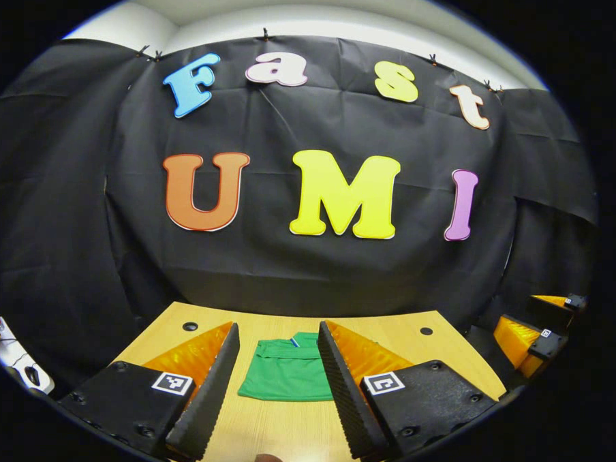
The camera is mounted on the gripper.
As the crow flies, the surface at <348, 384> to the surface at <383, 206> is 0.679 meters.
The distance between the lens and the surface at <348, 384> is 0.069 meters.
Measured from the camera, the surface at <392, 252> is 0.706 meters away.
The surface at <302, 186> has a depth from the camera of 0.675 meters.
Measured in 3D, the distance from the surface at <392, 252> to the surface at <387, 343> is 0.349 meters.
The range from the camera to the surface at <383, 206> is 0.687 meters.
